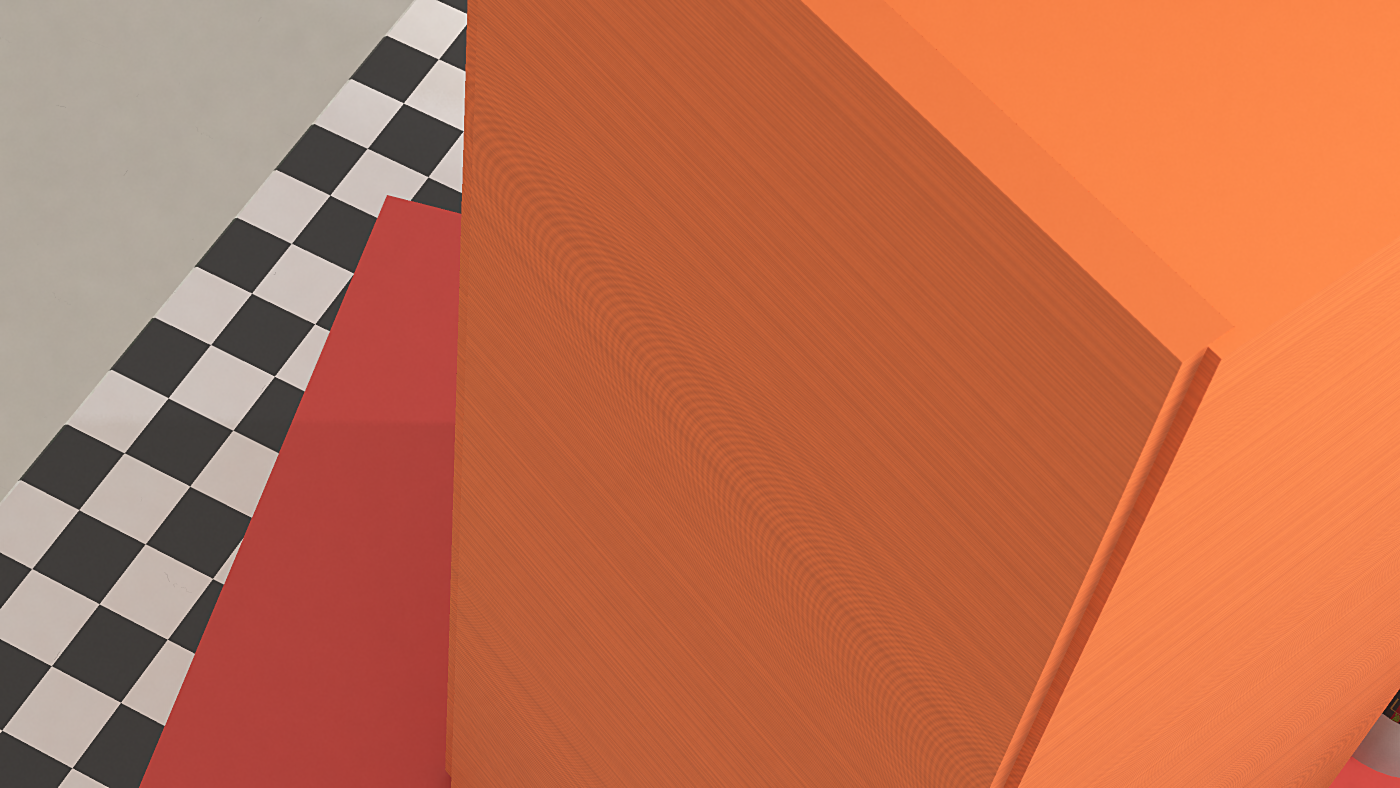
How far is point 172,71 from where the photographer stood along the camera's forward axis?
6.955 ft

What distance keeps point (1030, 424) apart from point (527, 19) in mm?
170

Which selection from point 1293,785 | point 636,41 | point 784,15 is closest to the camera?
point 784,15

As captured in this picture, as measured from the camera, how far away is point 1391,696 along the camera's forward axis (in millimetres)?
928

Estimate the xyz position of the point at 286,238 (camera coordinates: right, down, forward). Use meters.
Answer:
(-0.192, -0.072, 1.141)

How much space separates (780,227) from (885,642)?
0.117 metres

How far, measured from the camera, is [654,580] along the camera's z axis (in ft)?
2.281

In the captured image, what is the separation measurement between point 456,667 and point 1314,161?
1.579 ft

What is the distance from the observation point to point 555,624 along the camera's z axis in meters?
0.779

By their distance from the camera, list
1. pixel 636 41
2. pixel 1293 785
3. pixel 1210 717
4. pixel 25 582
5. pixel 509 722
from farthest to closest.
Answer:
1. pixel 25 582
2. pixel 1293 785
3. pixel 509 722
4. pixel 1210 717
5. pixel 636 41

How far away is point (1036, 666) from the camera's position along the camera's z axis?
1.782ft

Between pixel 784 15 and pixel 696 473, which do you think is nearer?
pixel 784 15

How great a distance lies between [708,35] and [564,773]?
1.276 ft

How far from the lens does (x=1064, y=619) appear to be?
523mm

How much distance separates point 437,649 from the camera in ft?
3.370

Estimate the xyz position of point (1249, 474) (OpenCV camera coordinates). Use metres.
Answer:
(0.117, 0.017, 0.524)

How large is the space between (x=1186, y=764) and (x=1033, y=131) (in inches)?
12.42

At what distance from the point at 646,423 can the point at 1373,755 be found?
508 millimetres

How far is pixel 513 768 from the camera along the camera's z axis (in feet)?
2.923

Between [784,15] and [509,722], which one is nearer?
[784,15]

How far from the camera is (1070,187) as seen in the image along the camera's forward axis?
0.465 m

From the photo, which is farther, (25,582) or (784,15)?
(25,582)

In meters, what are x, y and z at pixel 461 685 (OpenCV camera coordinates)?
(-0.087, 0.106, 0.891)
